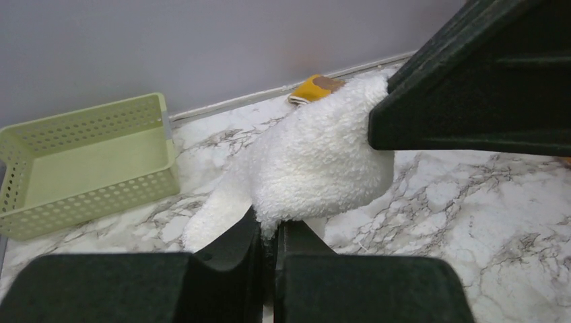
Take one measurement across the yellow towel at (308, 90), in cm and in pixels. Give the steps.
Actual span ≈ 12.2 cm
Opposite edges: (288, 101), (333, 79)
Apparent span = sqrt((333 - 288)^2 + (101 - 79)^2) = 50 px
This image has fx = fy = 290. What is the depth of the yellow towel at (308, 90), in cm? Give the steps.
Depth = focal length * actual span / apparent span = 290 * 12.2 / 50 = 70.8 cm
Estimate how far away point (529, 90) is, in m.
0.075
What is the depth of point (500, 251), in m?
0.453
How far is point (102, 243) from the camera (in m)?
0.472
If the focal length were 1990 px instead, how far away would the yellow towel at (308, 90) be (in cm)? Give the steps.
Depth = focal length * actual span / apparent span = 1990 * 12.2 / 50 = 485.6 cm
